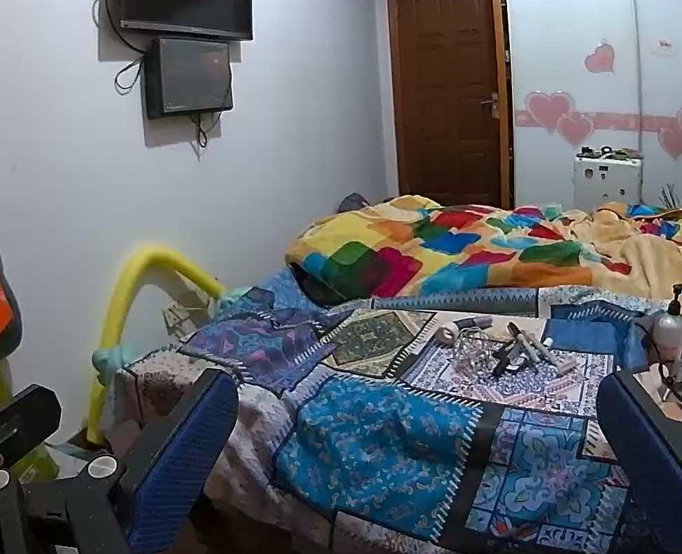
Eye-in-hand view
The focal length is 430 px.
- Estimate how far from the lens the pump bottle at x=671, y=335 is. Give it in mm. No need to be exact. Digits only.
= 618
- Pixel x=625, y=168 or pixel x=427, y=447, which one's closer?
= pixel x=427, y=447
- Camera distance of pixel x=645, y=126? Give it in mm. No need to be exact. Digits only.
= 1900
- How far away does pixel x=665, y=302 sit from the point where this was shot? Give it in mm. No need to be exact. Digits only.
= 688
- i need the depth for pixel x=513, y=182
Give it in mm. No need to be exact. Digits only.
= 2369
- How much greater is the camera distance to pixel x=216, y=109 than to pixel x=327, y=486? Give it in mm. No need to be exact. Digits only.
= 1001
- So how far is pixel x=513, y=182 from the pump bottle at x=671, y=335? Give it in mm. No need to be exact. Digits only.
= 1923
